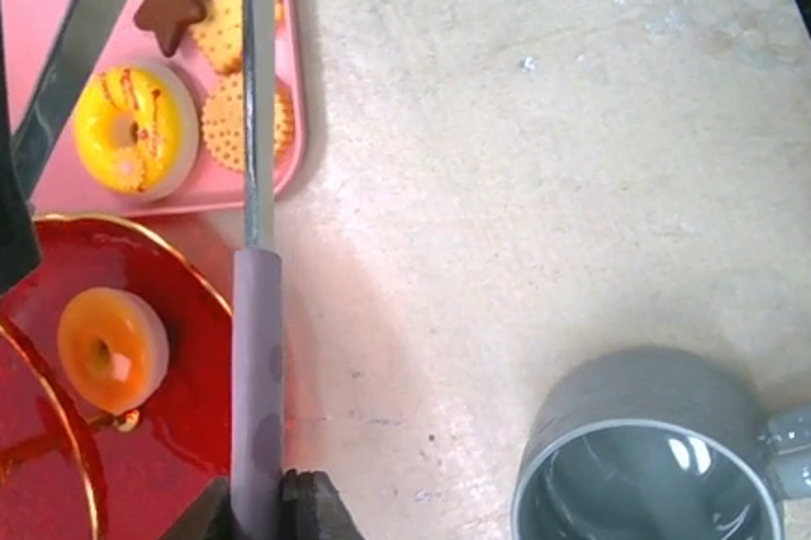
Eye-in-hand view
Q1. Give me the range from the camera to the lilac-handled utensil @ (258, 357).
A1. 134 millimetres

